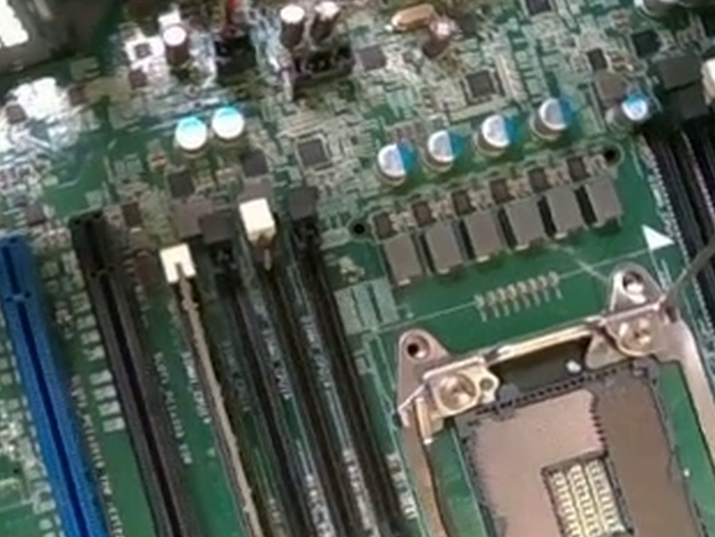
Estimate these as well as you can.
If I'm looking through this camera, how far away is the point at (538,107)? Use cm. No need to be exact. 23 cm.
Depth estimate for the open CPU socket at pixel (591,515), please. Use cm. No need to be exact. 22 cm.
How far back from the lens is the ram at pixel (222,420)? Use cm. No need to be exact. 21 cm.
